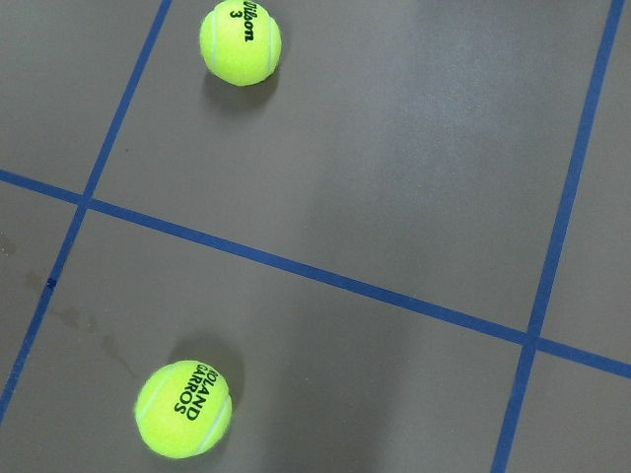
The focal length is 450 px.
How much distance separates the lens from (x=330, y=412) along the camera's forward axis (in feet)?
1.184

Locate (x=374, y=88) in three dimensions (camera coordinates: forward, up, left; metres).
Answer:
(0.403, 0.130, -0.052)

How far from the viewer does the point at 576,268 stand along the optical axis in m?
0.356

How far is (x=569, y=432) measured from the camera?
337 millimetres

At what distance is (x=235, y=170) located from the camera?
40.7cm

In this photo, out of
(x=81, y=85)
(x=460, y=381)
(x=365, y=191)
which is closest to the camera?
(x=460, y=381)

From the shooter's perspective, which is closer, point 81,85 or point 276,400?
point 276,400

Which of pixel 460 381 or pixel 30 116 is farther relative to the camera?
pixel 30 116

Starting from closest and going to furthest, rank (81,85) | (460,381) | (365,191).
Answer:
1. (460,381)
2. (365,191)
3. (81,85)

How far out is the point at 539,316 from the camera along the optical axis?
0.354 meters

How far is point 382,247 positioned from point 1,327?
348 millimetres

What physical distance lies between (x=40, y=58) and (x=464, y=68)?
41.1 centimetres

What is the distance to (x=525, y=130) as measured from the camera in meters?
0.379

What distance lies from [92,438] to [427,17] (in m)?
0.468

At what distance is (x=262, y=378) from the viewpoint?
37.2 centimetres

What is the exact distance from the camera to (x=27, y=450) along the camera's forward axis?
0.387 metres

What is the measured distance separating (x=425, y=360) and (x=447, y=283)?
0.208 feet

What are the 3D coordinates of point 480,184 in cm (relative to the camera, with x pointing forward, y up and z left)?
(37.7, 4.2, -13.7)

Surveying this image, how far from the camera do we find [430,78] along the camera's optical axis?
1.306ft

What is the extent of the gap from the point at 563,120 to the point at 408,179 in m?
0.136

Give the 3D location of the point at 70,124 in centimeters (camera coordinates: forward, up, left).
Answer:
(43.7, 10.6, 23.6)

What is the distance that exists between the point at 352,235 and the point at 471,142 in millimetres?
127

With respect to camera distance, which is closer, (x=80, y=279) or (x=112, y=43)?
(x=80, y=279)
